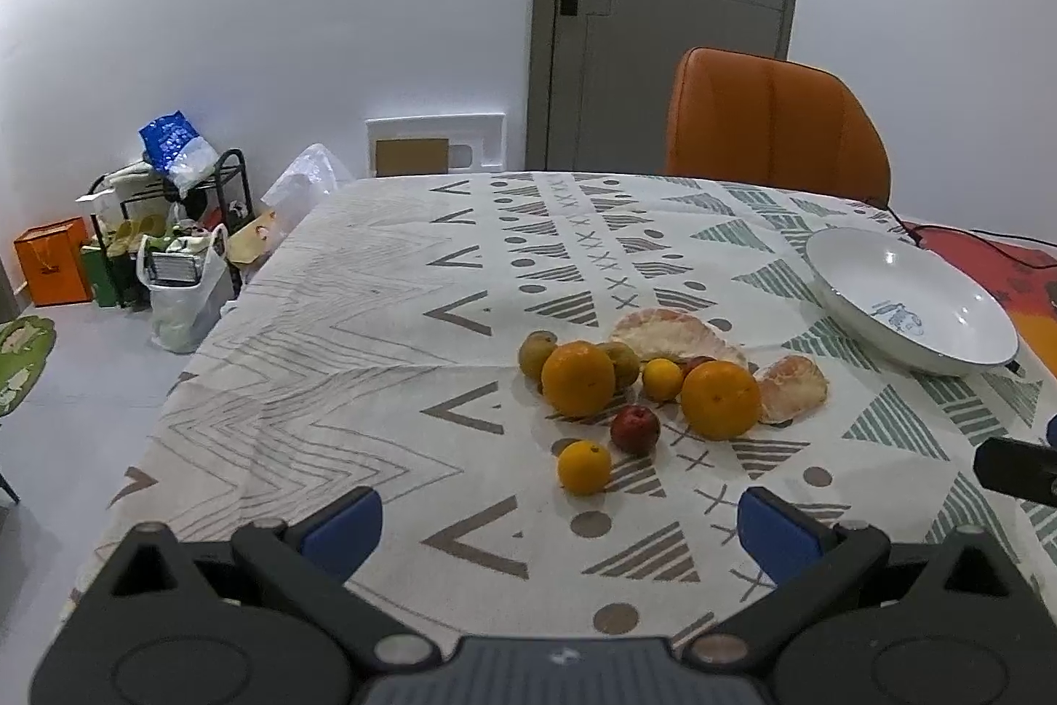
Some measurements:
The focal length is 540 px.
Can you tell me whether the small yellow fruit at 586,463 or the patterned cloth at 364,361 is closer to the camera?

small yellow fruit

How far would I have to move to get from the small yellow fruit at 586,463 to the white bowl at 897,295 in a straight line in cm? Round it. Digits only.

36

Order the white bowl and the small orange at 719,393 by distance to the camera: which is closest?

small orange

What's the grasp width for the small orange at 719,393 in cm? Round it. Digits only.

4

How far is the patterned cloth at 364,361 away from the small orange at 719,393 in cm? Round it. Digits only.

20

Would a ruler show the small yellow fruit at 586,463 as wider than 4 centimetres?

No

